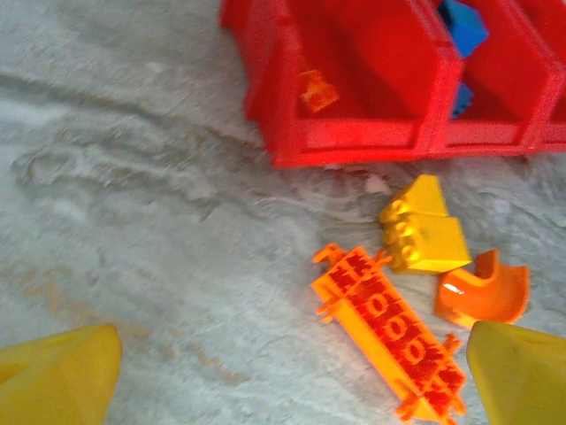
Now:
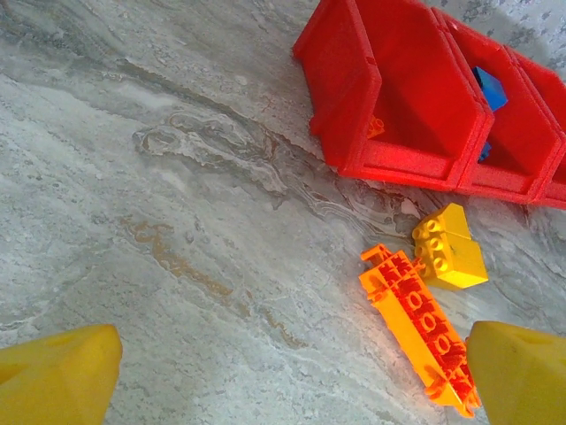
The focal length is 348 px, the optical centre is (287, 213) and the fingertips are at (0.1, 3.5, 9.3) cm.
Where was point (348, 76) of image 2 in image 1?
[266, 45]
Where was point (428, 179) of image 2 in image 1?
[390, 150]
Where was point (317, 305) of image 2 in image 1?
[261, 327]
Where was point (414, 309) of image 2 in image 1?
[377, 315]
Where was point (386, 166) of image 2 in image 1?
[332, 145]
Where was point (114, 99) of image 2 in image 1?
out of view
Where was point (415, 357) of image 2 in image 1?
[383, 369]
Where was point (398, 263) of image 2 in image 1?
[355, 262]
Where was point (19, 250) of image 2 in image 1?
out of view
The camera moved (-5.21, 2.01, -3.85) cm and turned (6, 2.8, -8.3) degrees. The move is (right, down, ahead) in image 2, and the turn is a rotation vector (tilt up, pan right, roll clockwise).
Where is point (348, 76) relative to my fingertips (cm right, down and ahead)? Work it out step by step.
In image 1: (266, 45)
Lens distortion: small
With the camera's turn undone = (266, 45) rotated by (-6, -2.8, 8.3) degrees = (271, 85)
Disparity in x = 271 - 348 = -77 px
Pixels from centre = 271 - 287 = -16 px
Depth = (focal length × move right - pixels from centre × move ahead) / disparity = (348 × (-5.21) - (-16) × (-3.85)) / (-77) = (-1813.08 - 61.6) / (-77) = -1874.68 / (-77) = 24.3 cm
Right of the camera = (x - centre x) × depth / focal length = (348 - 287) × 24.3 / 348 = 4.3 cm
Down from the camera = (y - centre y) × depth / focal length = (76 - 213) × 24.3 / 348 = -9.6 cm
Offset = (right, down, depth) - fingertips = (4.3, -9.6, 24.3) - (0.1, 3.5, 9.3) = (4.2, -13.1, 15.0) cm
Would closing now pinch that exact spot? no
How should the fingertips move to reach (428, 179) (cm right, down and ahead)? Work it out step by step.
In image 1: (390, 150)
Lens distortion: small
With the camera's turn undone = (390, 150) rotated by (-6, -2.8, 8.3) degrees = (376, 201)
Disparity in x = 376 - 428 = -52 px
Pixels from centre = 376 - 287 = 89 px
Depth = (focal length × move right - pixels from centre × move ahead) / disparity = (348 × (-5.21) - 89 × (-3.85)) / (-52) = (-1813.08 - (-342.65)) / (-52) = -1470.43 / (-52) = 28.3 cm
Right of the camera = (x - centre x) × depth / focal length = (428 - 287) × 28.3 / 348 = 11.5 cm
Down from the camera = (y - centre y) × depth / focal length = (179 - 213) × 28.3 / 348 = -2.8 cm
Offset = (right, down, depth) - fingertips = (11.5, -2.8, 28.3) - (0.1, 3.5, 9.3) = (11.4, -6.3, 19.0) cm
Would closing now pinch that exact spot? no
